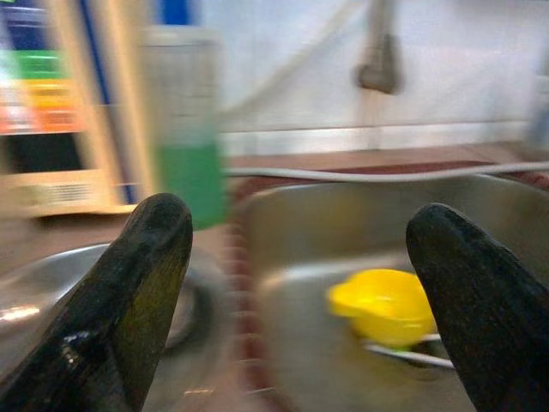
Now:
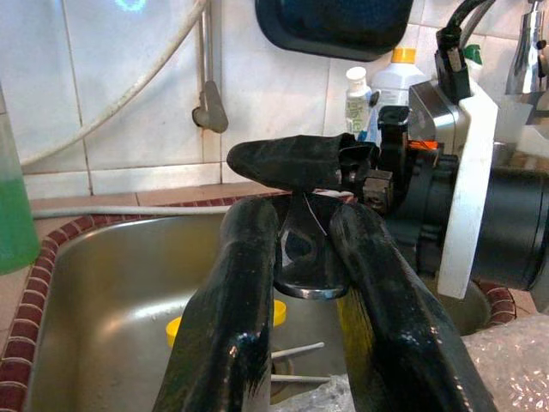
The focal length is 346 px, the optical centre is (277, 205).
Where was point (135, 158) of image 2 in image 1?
[295, 120]
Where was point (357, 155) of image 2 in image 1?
moved
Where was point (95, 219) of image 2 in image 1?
[263, 180]
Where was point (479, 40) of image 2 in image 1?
out of view
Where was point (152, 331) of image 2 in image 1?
[307, 293]
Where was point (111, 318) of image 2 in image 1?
[271, 276]
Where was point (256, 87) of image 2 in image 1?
[428, 41]
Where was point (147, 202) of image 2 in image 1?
[308, 167]
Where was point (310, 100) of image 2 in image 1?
[489, 56]
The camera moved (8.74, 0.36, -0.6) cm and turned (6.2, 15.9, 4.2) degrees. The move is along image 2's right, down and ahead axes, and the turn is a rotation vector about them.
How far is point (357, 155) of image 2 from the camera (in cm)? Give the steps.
Same point in image 1: it moved, so can't triangulate
Estimated depth ≈ 13.7 cm
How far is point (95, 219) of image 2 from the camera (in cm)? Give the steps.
Same point in image 1: (263, 180)
Lens distortion: small
Corrected for the turn = (263, 180) rotated by (-6.2, -15.9, -4.2) degrees = (163, 222)
Disparity in x = 163 - 95 = 68 px
Pixels from centre = 163 - 277 = -114 px
Depth = (focal length × move right - pixels from centre × move ahead) / disparity = (346 × 8.74 - (-114) × (-0.6)) / 68 = (3024.04 - 68.4) / 68 = 2955.64 / 68 = 43.5 cm
